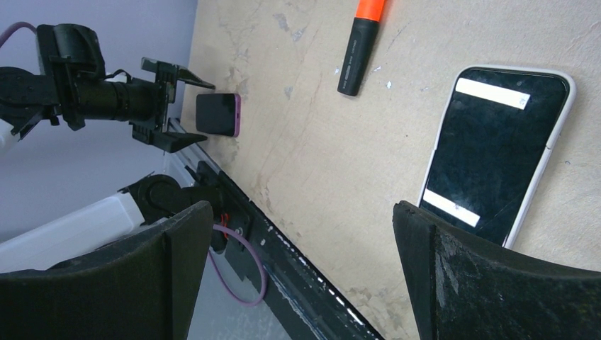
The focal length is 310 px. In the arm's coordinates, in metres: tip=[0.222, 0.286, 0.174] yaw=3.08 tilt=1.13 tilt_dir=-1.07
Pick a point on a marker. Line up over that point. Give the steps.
Marker: pixel (358, 46)
Spot straight below the gripper: (444, 190)
Offset right in the image ≈ -0.082 m
Offset up in the image ≈ 0.137 m
Image right, in the arm's axes = (cos(yaw), sin(yaw)) = (cos(3.08), sin(3.08)) = (-0.998, 0.062)
Image up, in the arm's axes = (-sin(yaw), cos(yaw)) = (-0.062, -0.998)
Move = offset right × image right + offset up × image up = -0.082 × (-0.998, 0.062) + 0.137 × (-0.062, -0.998) = (0.073, -0.142) m
Goal = tip + move = (0.222, 0.286) + (0.073, -0.142) = (0.295, 0.144) m
Distance to move = √(0.073² + (-0.142)²) = 0.160 m
Lined up already (within 0.02 m)? 0.160 ≥ 0.02, so no
